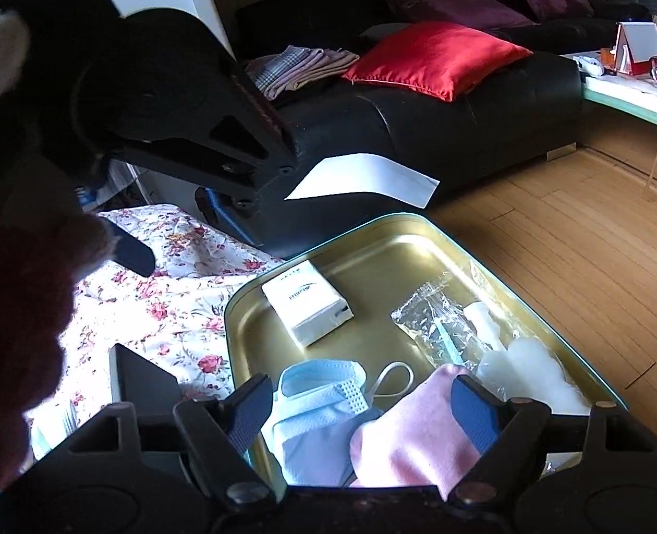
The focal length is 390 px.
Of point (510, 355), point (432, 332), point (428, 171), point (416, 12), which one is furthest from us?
point (416, 12)

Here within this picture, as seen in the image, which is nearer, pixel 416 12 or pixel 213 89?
pixel 213 89

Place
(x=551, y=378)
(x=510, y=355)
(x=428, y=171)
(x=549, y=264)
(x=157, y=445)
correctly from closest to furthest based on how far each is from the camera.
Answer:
(x=157, y=445), (x=551, y=378), (x=510, y=355), (x=549, y=264), (x=428, y=171)

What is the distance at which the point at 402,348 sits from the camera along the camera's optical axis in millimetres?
275

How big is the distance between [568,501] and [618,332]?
73.2 centimetres

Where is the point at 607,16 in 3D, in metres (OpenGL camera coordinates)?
(1.902, 1.828, -1.788)

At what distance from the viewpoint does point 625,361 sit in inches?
20.66

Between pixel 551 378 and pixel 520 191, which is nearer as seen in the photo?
pixel 551 378

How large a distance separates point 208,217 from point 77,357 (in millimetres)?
771

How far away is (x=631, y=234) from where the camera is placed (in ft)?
2.429

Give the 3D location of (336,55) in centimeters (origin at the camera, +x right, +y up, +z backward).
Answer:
(1.2, 69.4, -114.4)

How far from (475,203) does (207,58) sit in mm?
1038

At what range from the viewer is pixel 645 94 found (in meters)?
0.726

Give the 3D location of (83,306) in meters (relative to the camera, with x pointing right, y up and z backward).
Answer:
(-0.326, -0.048, -0.442)

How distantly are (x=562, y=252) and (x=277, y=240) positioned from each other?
0.636 meters

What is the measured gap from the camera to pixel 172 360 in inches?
12.66

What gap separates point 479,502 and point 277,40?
2.139m

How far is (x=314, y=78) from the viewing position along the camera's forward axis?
1.114m

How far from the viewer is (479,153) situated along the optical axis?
3.205 ft

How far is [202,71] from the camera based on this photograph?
9.4 cm

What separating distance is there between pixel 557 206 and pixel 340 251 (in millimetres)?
826

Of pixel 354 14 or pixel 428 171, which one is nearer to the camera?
pixel 428 171

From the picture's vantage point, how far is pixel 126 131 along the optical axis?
10.7 cm
